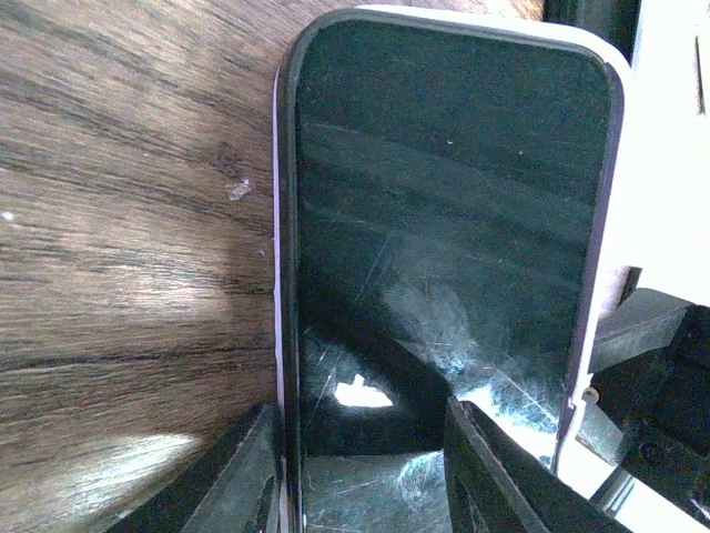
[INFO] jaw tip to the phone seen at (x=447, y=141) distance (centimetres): 6.4
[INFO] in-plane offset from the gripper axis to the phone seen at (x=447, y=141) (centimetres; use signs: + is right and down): 1.8, -5.8
